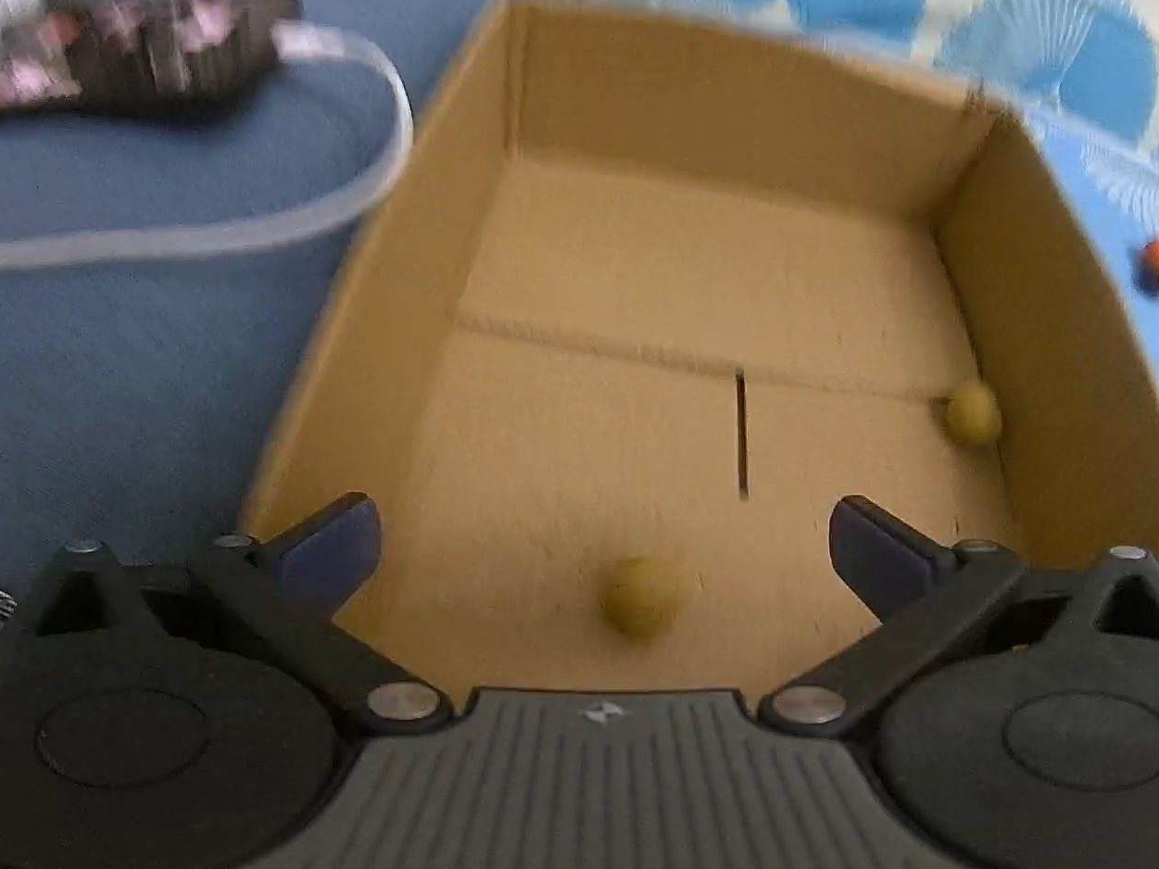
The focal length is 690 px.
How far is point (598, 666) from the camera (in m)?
0.23
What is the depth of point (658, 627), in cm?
22.6
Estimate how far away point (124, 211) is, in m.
0.16
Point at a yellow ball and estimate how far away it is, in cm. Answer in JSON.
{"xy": [976, 420], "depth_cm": 28.7}
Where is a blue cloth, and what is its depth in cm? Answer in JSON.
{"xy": [110, 403], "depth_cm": 14.0}
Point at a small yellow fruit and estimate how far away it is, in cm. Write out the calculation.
Pixel: (640, 599)
Edge pixels: (602, 590), (682, 606)
Size in the image = sqrt((682 - 602)**2 + (606 - 590)**2) = 82 px
Physical size ~ 2.9 cm
Distance = focal length * physical size / size in the image = 690 * 2.9 / 82 = 24.4 cm
